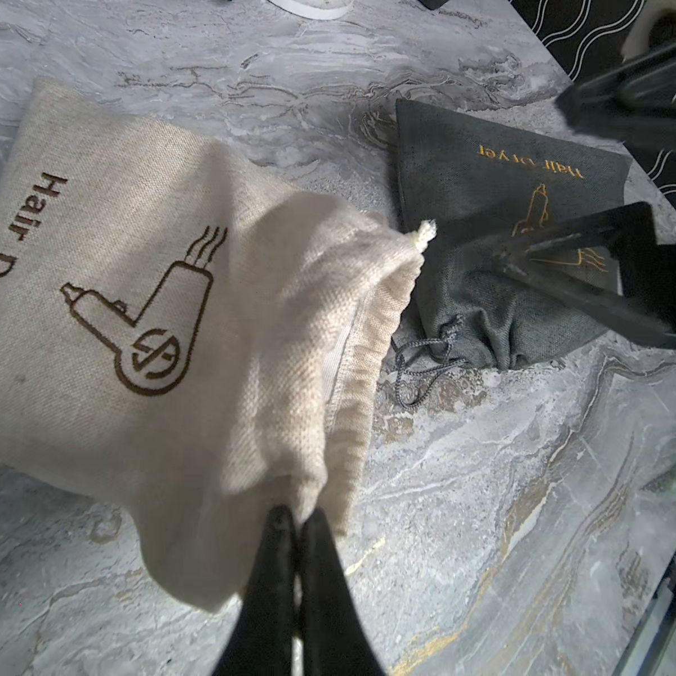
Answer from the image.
The beige bag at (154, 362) lies roughly 9.8 cm from the fingertips.
